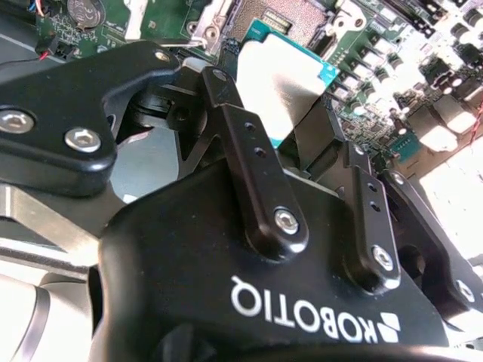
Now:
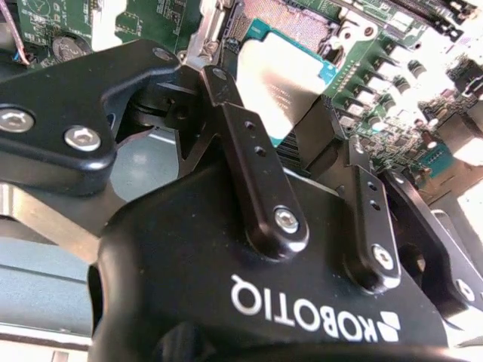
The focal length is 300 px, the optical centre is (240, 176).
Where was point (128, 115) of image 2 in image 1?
on the gripper
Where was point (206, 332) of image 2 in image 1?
on the gripper
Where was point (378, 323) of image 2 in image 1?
on the gripper
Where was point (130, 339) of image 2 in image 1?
on the gripper
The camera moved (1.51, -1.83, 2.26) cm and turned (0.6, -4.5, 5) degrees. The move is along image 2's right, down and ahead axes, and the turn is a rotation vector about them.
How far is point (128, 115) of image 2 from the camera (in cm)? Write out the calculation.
In image 1: it moves with the camera, so can't triangulate
Estimated depth ≈ 11.6 cm
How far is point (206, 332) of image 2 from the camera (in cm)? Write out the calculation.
In image 1: it moves with the camera, so can't triangulate
Estimated depth ≈ 5.6 cm
